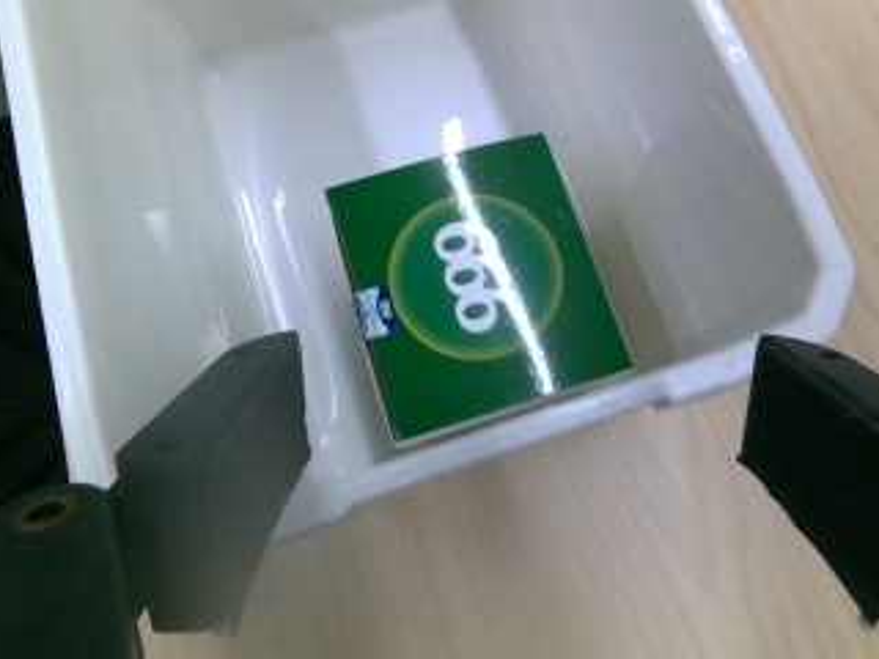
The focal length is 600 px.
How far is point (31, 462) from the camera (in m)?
0.322
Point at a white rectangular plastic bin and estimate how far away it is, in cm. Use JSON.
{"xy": [204, 108], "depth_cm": 28.2}
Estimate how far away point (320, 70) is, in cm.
29.4
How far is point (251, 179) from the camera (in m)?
0.281
